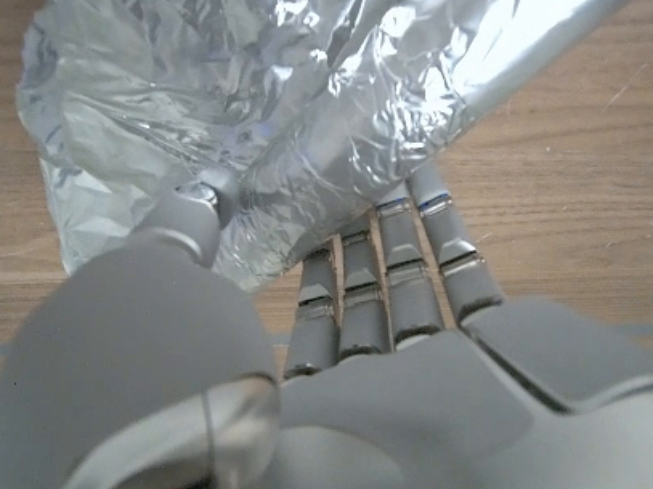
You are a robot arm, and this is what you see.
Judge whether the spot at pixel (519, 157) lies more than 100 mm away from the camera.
Yes
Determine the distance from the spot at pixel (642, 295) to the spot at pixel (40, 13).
376 mm
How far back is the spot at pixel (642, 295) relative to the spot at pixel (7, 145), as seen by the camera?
121 mm
